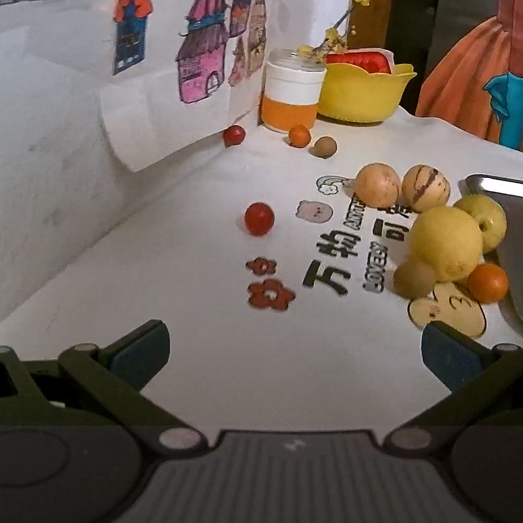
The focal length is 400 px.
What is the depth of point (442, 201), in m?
0.368
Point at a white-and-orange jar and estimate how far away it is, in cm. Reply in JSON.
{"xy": [293, 99], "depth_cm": 51.2}
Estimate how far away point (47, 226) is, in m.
0.222
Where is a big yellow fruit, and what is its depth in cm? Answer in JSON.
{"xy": [444, 243], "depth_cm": 26.8}
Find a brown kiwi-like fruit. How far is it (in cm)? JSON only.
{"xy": [415, 277], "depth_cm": 26.3}
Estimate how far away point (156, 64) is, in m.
0.285
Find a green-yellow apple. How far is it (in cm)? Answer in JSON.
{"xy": [484, 219], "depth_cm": 30.0}
